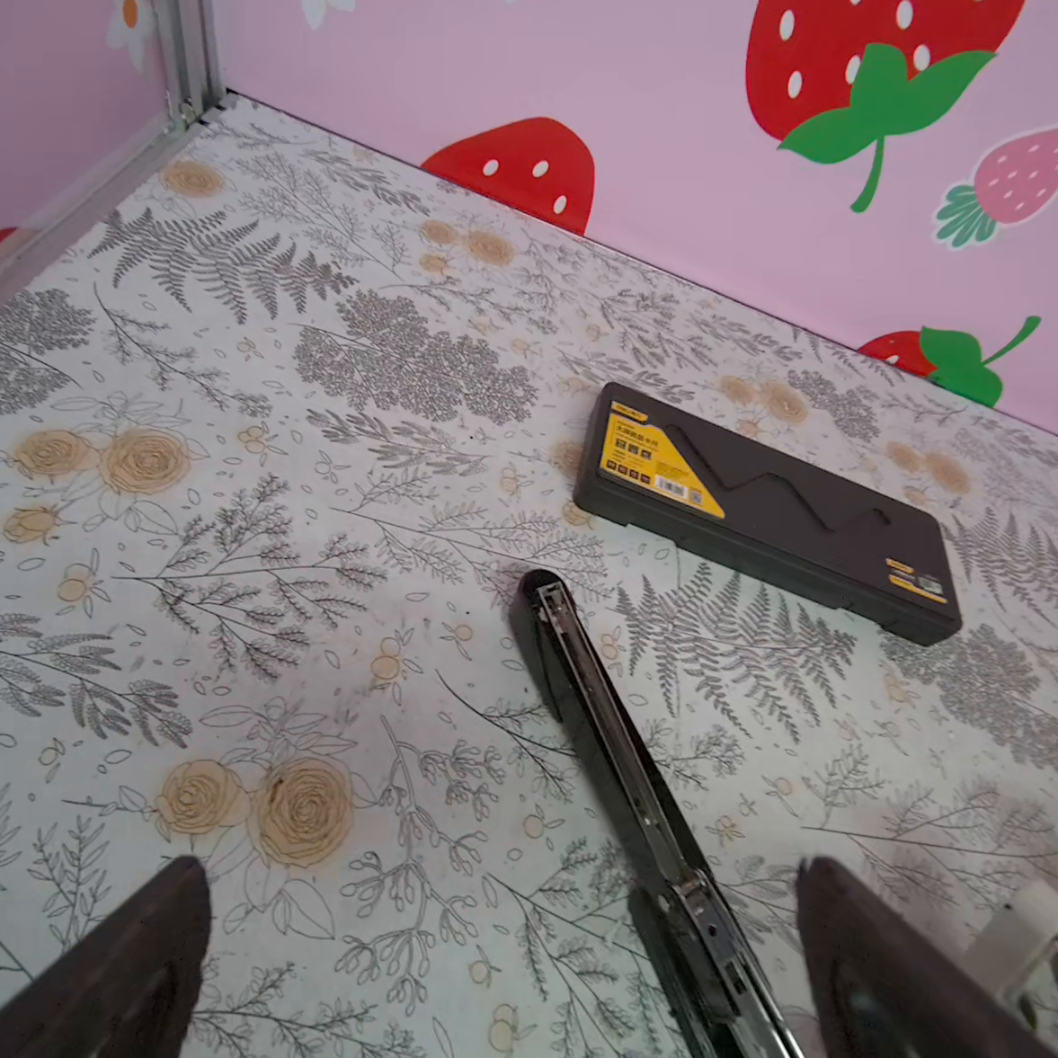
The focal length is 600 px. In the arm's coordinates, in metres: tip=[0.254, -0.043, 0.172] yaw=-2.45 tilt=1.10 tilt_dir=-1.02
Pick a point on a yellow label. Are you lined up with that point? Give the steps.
Yellow label: pixel (643, 457)
Going straight down, the gripper lands at: (385, 957)
Error right in the image ≈ 0.126 m
Error up in the image ≈ 0.237 m
Image right, in the arm's axes = (cos(yaw), sin(yaw)) = (cos(-2.45), sin(-2.45)) = (-0.770, -0.638)
Image up, in the arm's axes = (-sin(yaw), cos(yaw)) = (0.638, -0.770)
Move = error right * image right + error up * image up = 0.126 * (-0.770, -0.638) + 0.237 * (0.638, -0.770) = (0.054, -0.263) m
Target = tip + move = (0.254, -0.043) + (0.054, -0.263) = (0.308, -0.306) m
Distance to move = sqrt(0.054^2 + (-0.263)^2) = 0.268 m
Lined up (within 0.02 m)? 0.268 >= 0.02, so no
